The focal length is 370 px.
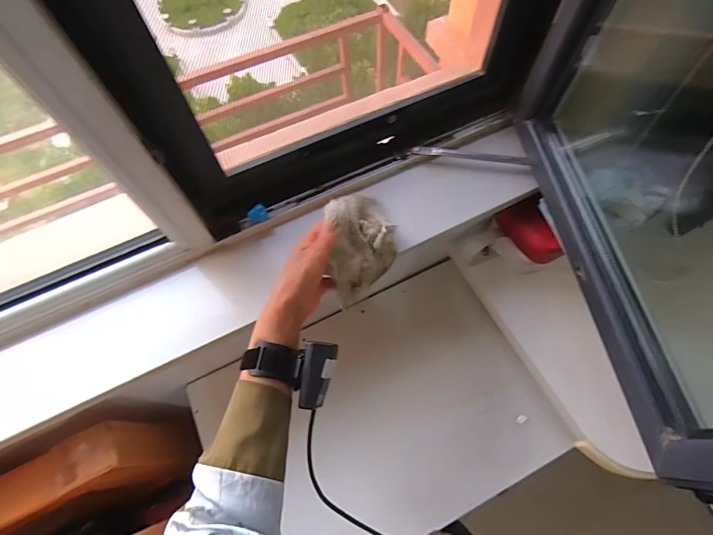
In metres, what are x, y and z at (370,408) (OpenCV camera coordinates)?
(0.024, 0.244, 0.646)

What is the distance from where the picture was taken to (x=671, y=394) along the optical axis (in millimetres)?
399

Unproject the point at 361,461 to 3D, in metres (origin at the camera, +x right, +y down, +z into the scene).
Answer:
(0.008, 0.320, 0.616)

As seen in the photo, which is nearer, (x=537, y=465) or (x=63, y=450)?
(x=63, y=450)

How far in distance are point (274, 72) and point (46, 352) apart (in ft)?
3.340

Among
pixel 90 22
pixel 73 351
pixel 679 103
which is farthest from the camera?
pixel 73 351

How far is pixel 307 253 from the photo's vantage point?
43.5 centimetres

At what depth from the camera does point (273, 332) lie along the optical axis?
0.397 m

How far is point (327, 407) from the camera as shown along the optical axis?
634 millimetres

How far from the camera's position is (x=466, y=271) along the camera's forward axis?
69.2 centimetres

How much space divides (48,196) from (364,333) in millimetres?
1342

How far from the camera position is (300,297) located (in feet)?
1.383

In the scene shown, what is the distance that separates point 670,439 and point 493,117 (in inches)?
20.18

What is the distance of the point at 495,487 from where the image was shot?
60.4 centimetres

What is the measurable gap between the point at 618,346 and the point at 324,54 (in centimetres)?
125.0

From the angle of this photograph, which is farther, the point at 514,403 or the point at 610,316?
the point at 514,403

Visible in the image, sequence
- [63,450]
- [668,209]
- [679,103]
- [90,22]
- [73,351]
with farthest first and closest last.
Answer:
[73,351]
[679,103]
[668,209]
[63,450]
[90,22]

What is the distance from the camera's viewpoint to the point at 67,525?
786 millimetres

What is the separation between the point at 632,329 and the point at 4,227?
168.4cm

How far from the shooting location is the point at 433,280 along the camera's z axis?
2.512ft

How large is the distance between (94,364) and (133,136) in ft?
2.854

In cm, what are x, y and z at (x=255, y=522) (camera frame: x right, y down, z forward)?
(-8.8, 22.1, 32.4)

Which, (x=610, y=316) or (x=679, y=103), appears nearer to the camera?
(x=610, y=316)
